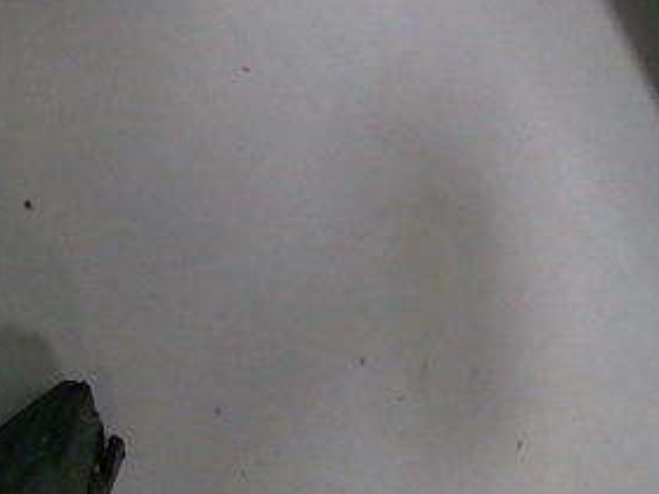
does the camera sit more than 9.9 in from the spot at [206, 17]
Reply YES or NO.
NO
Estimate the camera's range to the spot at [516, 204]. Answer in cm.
Somewhere near 17.4 cm.
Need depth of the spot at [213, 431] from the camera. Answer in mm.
118 mm or so.
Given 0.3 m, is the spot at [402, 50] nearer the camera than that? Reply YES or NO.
YES
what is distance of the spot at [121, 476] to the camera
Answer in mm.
108 mm or so.
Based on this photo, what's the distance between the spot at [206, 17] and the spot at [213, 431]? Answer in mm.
Looks like 51 mm.
